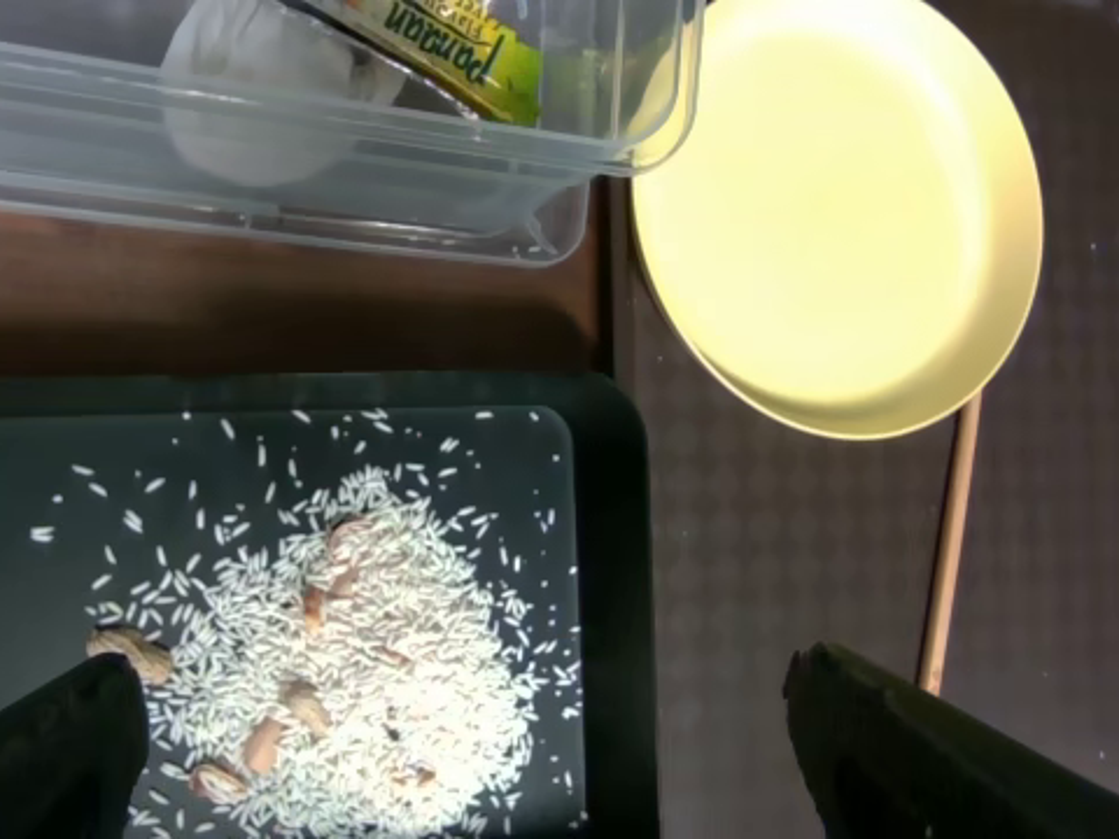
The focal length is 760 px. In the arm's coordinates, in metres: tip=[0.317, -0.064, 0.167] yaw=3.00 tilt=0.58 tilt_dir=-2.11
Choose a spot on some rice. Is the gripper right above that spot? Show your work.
Rice: at (350, 630)
Where the gripper would land: (335, 551)
Error right in the picture ~ 0.006 m
Error up in the picture ~ -0.027 m
Picture right, in the arm's axes = (cos(yaw), sin(yaw)) = (cos(3.00), sin(3.00)) = (-0.990, 0.141)
Picture up, in the arm's axes = (-sin(yaw), cos(yaw)) = (-0.141, -0.990)
Move = error right * picture right + error up * picture up = 0.006 * (-0.990, 0.141) + (-0.027) * (-0.141, -0.990) = (-0.002, 0.028) m
New position = tip + move = (0.317, -0.064) + (-0.002, 0.028) = (0.315, -0.036) m
Distance to move = sqrt((-0.002)**2 + 0.028**2) = 0.028 m
Lined up (within 0.02 m)? 0.028 >= 0.02, so no
